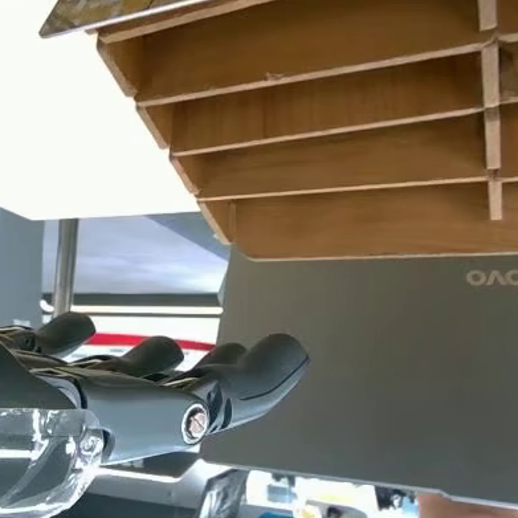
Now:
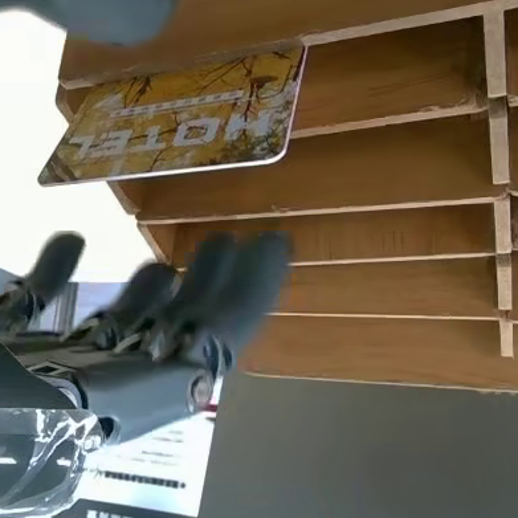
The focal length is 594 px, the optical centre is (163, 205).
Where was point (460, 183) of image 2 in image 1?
[448, 35]
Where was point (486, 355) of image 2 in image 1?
[476, 221]
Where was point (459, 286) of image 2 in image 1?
[448, 150]
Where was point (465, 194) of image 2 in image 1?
[454, 43]
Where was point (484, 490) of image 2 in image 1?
[475, 370]
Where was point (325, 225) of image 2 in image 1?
[319, 97]
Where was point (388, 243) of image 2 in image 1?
[381, 107]
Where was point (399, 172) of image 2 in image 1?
[390, 29]
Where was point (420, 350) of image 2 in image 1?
[413, 222]
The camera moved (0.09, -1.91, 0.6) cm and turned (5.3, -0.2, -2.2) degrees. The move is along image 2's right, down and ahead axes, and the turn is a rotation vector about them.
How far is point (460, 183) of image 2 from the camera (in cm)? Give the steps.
In image 1: (448, 35)
Lens distortion: small
Without the rotation = (448, 35) rotated by (-5.3, 0.2, 2.2) degrees = (450, 104)
Parallax in y = 104 - 183 = -79 px
Pixels from centre = 104 - 205 = -101 px
Depth = (focal length · move down - pixels from centre · move ahead) / parallax = (594 · (-1.91) - (-101) · 0.6) / (-79) = (-1134.54 - (-60.6)) / (-79) = -1073.94 / (-79) = 13.6 cm
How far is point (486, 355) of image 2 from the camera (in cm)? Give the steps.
In image 1: (476, 221)
Lens distortion: small
Without the rotation = (476, 221) rotated by (-5.3, 0.2, 2.2) degrees = (479, 289)
Parallax in y = 289 - 355 = -66 px
Pixels from centre = 289 - 205 = 84 px
Depth = (focal length · move down - pixels from centre · move ahead) / parallax = (594 · (-1.91) - 84 · 0.6) / (-66) = (-1134.54 - 50.4) / (-66) = -1184.94 / (-66) = 18.0 cm
